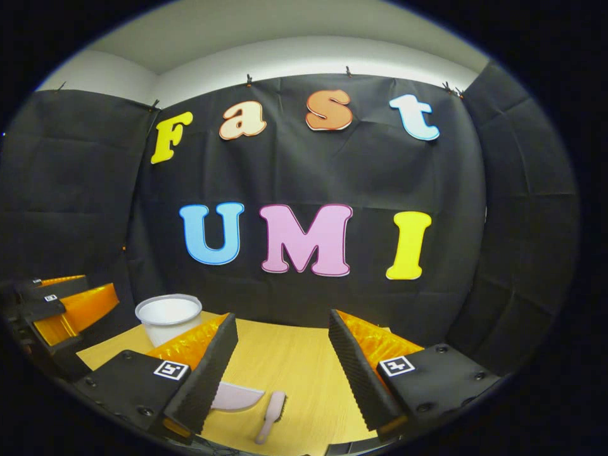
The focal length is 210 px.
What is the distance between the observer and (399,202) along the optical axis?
1.910ft

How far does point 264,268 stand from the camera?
26.76 inches

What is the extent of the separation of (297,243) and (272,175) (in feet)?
0.866

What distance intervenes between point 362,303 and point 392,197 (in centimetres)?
41.1

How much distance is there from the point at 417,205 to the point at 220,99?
856 millimetres

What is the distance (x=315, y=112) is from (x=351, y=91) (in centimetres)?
17.8

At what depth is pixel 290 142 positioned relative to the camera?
1.981 ft

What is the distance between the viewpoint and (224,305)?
0.727 meters

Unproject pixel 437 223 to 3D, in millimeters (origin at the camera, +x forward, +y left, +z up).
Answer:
(574, -451, 19)

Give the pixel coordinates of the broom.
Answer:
(271, 415)

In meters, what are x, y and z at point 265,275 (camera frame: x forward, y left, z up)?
(0.684, 0.134, -0.189)

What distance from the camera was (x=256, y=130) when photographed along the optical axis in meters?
0.615

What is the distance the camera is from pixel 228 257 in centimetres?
69.7

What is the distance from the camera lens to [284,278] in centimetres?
67.3

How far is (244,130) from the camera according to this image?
620 millimetres
